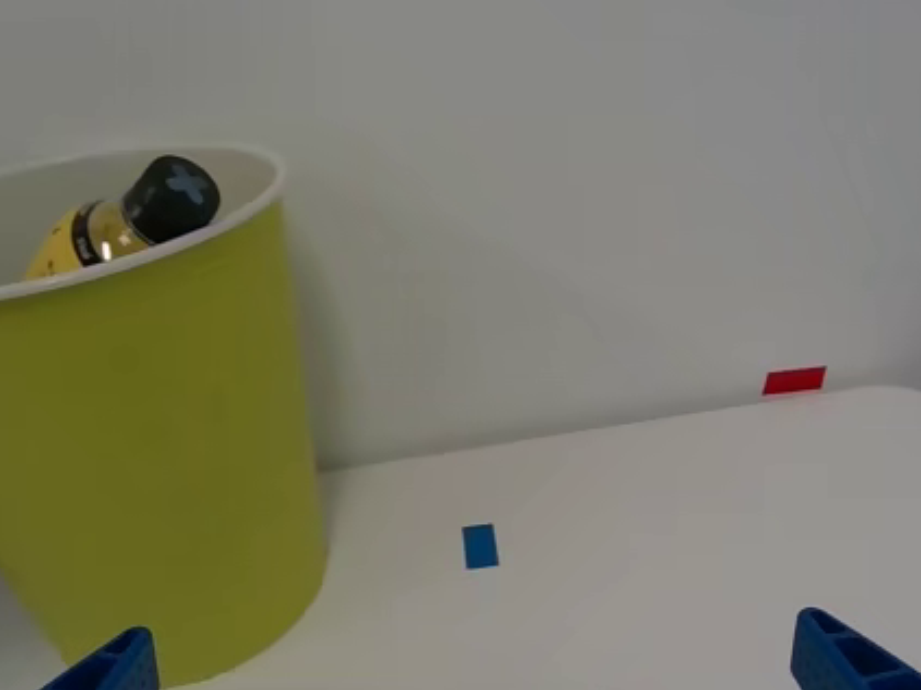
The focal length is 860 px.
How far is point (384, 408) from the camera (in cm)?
57.4
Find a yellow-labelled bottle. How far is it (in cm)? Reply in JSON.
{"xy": [168, 199], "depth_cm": 32.0}
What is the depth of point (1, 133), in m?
0.448
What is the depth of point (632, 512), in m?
0.518
